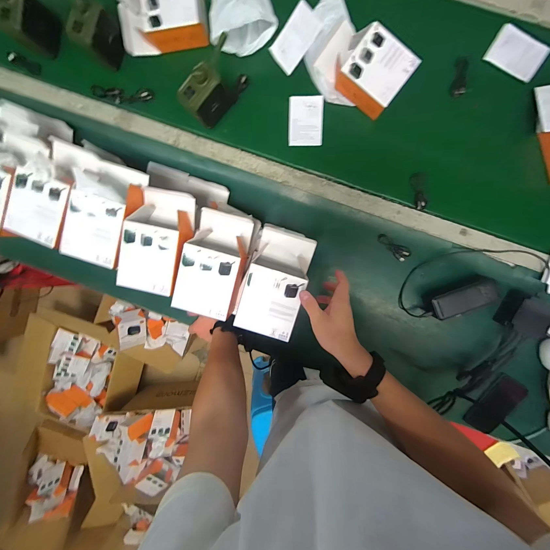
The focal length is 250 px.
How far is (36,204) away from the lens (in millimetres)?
422

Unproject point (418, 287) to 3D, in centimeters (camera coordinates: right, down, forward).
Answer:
(33.0, 2.8, 58.3)

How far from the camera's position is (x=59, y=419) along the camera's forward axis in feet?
4.36

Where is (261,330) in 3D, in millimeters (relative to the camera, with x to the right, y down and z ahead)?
(-23, 92, 422)

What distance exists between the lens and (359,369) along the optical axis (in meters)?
0.36

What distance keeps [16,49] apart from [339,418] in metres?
1.06

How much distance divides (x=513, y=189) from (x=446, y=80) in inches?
11.66

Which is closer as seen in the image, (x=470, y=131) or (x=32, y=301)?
(x=470, y=131)

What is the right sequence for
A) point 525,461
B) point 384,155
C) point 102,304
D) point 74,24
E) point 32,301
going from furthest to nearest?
1. point 32,301
2. point 525,461
3. point 102,304
4. point 384,155
5. point 74,24

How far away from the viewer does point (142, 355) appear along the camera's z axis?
1306 mm

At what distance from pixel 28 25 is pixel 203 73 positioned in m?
0.40

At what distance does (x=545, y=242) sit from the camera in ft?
1.86

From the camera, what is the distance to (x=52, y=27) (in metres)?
0.56

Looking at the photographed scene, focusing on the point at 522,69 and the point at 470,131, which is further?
the point at 470,131

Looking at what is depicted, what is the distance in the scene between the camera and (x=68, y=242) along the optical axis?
430 millimetres

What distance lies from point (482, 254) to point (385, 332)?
0.27 metres

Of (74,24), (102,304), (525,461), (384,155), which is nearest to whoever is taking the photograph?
(74,24)

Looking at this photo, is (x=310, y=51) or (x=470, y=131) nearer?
(x=310, y=51)

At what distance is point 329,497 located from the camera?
231mm

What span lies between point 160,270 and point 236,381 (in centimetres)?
22.4

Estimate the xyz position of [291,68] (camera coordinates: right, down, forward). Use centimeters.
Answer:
(3.5, -44.1, 54.2)

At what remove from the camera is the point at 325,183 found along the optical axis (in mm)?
566

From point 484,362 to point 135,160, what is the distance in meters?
0.92
